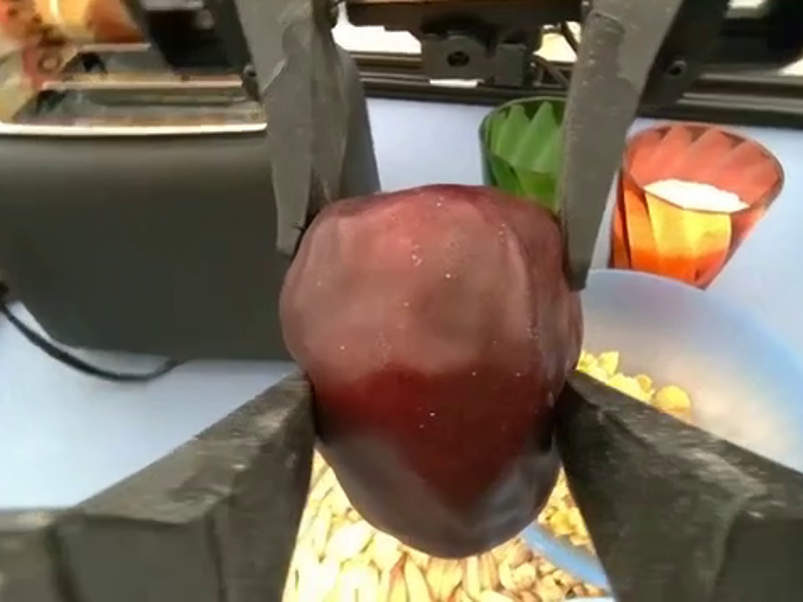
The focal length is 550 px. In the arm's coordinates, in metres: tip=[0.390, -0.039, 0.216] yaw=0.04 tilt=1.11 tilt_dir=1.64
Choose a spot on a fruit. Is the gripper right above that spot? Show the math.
Fruit: pixel (432, 306)
Spot straight below the gripper: (444, 398)
Error right in the picture ≈ -0.002 m
Error up in the picture ≈ -0.005 m, ignoring height (the point only appears above the landing spot because of the viewpoint)
Picture right, in the arm's axes = (cos(yaw), sin(yaw)) = (cos(0.04), sin(0.04)) = (0.999, 0.040)
Picture up, in the arm's axes = (-sin(yaw), cos(yaw)) = (-0.040, 0.999)
Move = error right × picture right + error up × picture up = -0.002 × (0.999, 0.040) + (-0.005) × (-0.040, 0.999) = (-0.002, -0.005) m
Goal = tip + move = (0.390, -0.039) + (-0.002, -0.005) = (0.388, -0.044) m
Length of the move = √((-0.002)² + (-0.005)²) = 0.005 m
Lined up (within 0.02 m)? 0.005 < 0.02, so yes
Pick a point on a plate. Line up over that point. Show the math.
Plate: pixel (687, 338)
Spot straight below the gripper: (444, 398)
Error right in the picture ≈ 0.146 m
Error up in the picture ≈ 0.136 m
Picture right, in the arm's axes = (cos(yaw), sin(yaw)) = (cos(0.04), sin(0.04)) = (0.999, 0.040)
Picture up, in the arm's axes = (-sin(yaw), cos(yaw)) = (-0.040, 0.999)
Move = error right × picture right + error up × picture up = 0.146 × (0.999, 0.040) + 0.136 × (-0.040, 0.999) = (0.140, 0.142) m
Goal = tip + move = (0.390, -0.039) + (0.140, 0.142) = (0.530, 0.103) m
Length of the move = √(0.140² + 0.142²) = 0.199 m
Lined up to begin with (within 0.02 m)? 0.199 ≥ 0.02, so no
